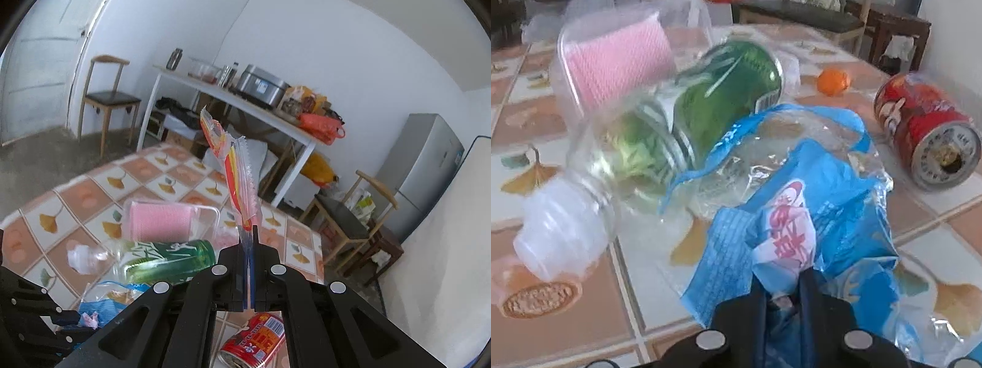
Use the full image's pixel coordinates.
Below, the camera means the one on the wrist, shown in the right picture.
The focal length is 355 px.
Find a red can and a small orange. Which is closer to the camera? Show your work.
Red can: at (929, 129), depth ≈ 21.5 cm
Small orange: at (833, 83), depth ≈ 37.0 cm
Comparison: 21.5 < 37.0
Closer to the camera: red can
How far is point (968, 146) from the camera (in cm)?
22.2
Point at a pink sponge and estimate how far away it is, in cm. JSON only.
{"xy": [616, 66], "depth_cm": 19.4}
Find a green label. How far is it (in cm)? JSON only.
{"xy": [685, 123], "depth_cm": 16.3}
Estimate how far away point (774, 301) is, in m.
0.11
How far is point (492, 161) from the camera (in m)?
0.21
